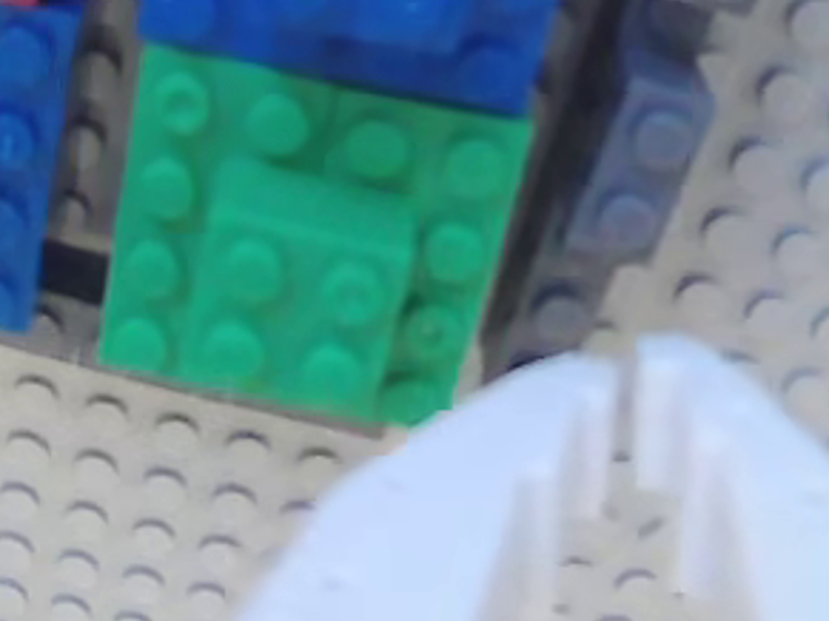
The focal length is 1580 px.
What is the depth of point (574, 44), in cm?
14.5
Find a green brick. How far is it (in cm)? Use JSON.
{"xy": [309, 223], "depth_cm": 12.0}
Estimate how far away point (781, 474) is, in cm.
9.5
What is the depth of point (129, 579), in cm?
16.9
